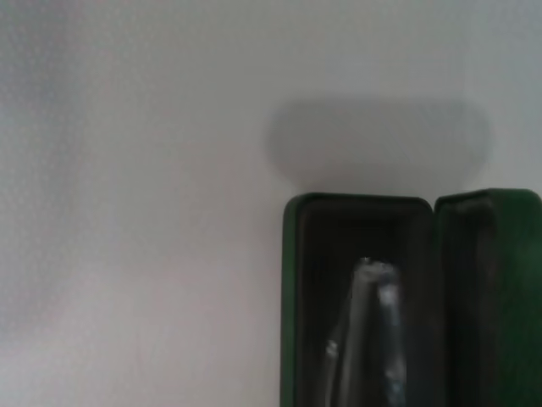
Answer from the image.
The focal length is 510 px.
Estimate the camera's range to the surface at [458, 141]. Measure in inches. Roughly is fine. Tell me briefly. -> Approximately 10in.
What's the depth of the surface at [67, 158] in this frame, in inches? Roughly is fine. Tell me briefly. -> 8in from the camera.
Can you measure the surface at [458, 141] to the surface at [234, 86], in inches? Roughly is fine. Tell me briefly. -> Just about 4in.
So how far away from us is the surface at [376, 137] in this picture, in inches? Roughly is fine. Answer in a sentence. -> It's 10in away.
Does the surface at [234, 86] lie beyond 17in of the camera? -> no
Depth check: which is nearer the camera, the surface at [399, 125] or the surface at [129, 362]? Answer in a sentence. -> That's the surface at [129, 362].
Measure the straight-line distance from the surface at [67, 158] to the surface at [129, 362]. Measure in inches. Roughly is fine. Answer in a sentence. -> I'd say 3in.
